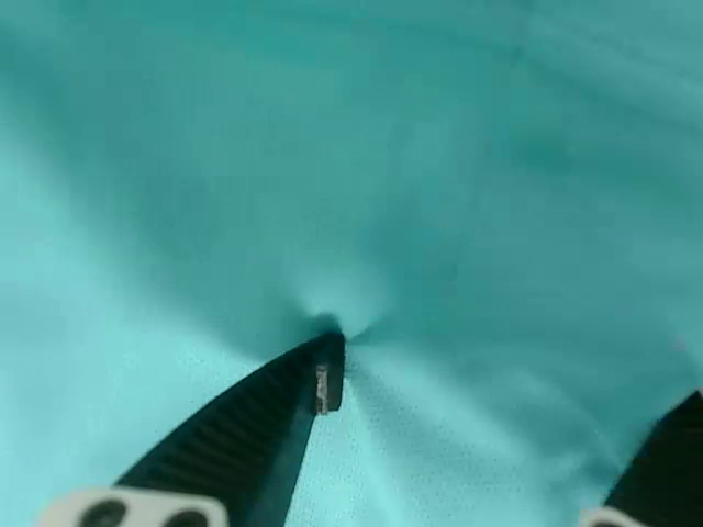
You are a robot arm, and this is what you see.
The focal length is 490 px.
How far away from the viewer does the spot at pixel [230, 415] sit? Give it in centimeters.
About 10 cm.
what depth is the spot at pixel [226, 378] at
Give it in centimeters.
About 13 cm.
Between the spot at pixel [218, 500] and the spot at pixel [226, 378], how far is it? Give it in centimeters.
About 5 cm.
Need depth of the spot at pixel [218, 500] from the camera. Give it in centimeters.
About 8 cm.
